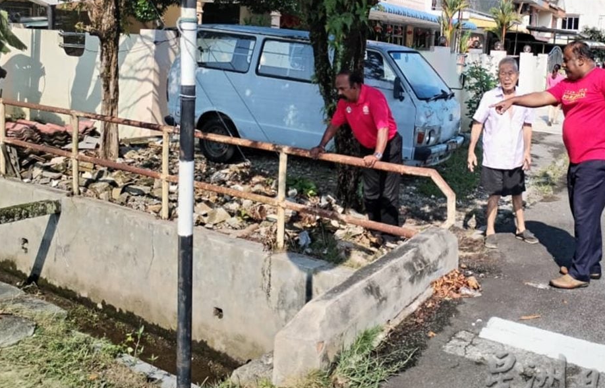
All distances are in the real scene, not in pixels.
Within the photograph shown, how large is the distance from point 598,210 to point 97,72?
31.9ft

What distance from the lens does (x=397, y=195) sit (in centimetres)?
630

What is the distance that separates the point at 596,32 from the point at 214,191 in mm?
50109

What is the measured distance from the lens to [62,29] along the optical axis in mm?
15851

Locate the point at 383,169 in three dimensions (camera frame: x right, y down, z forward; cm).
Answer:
(61, -18, 509)

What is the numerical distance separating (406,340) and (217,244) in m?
2.45

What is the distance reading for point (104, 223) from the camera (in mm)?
7238

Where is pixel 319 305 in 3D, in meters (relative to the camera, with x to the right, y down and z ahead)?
(0.10, 0.64, 3.92)

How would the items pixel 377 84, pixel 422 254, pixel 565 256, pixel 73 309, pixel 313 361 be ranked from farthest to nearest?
1. pixel 377 84
2. pixel 73 309
3. pixel 565 256
4. pixel 422 254
5. pixel 313 361

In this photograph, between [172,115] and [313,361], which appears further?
[172,115]

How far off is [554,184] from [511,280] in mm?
4880

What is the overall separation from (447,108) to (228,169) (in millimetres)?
3202

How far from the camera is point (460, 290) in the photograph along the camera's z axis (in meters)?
5.10

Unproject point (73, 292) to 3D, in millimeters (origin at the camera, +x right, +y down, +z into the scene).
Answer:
(-2557, 1104, 7715)

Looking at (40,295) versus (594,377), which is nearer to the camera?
(594,377)

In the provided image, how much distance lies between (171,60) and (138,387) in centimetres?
797

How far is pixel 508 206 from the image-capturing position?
27.2 feet

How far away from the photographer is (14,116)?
13199 millimetres

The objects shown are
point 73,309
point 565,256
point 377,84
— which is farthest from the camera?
point 377,84

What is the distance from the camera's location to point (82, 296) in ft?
25.0

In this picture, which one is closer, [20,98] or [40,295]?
[40,295]

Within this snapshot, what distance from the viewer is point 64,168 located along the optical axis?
869 cm

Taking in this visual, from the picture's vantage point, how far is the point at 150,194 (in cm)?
781
